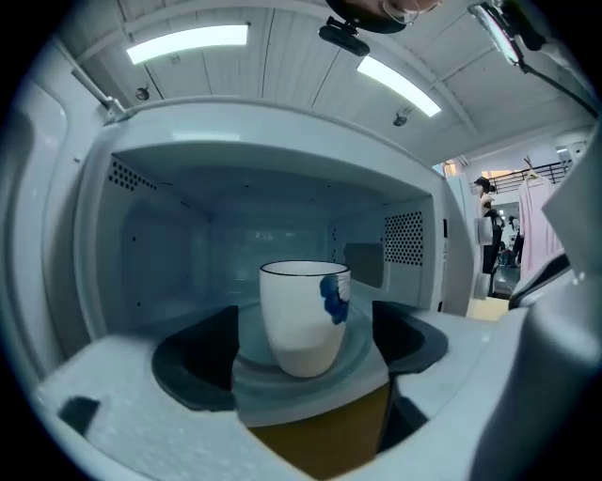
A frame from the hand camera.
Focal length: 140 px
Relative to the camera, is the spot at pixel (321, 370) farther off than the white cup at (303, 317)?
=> yes
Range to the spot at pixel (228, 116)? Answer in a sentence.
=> The estimated depth of the spot at pixel (228, 116) from the camera is 0.063 meters.
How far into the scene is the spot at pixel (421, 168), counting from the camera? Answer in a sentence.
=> The camera sees the spot at pixel (421, 168) at a depth of 0.113 meters.
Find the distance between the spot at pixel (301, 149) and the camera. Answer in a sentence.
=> Relative to the camera, the spot at pixel (301, 149) sits at a depth of 0.077 meters.
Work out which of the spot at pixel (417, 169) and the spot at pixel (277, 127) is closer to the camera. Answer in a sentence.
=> Between the spot at pixel (417, 169) and the spot at pixel (277, 127), the one that comes first in depth is the spot at pixel (277, 127).
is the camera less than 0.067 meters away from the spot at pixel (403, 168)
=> no
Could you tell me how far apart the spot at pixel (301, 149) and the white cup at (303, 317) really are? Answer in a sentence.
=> The 3D distance between the spot at pixel (301, 149) and the white cup at (303, 317) comes to 0.105 meters.
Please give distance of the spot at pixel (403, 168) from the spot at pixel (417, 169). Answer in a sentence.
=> Measured point to point, the spot at pixel (403, 168) and the spot at pixel (417, 169) are 0.025 meters apart.
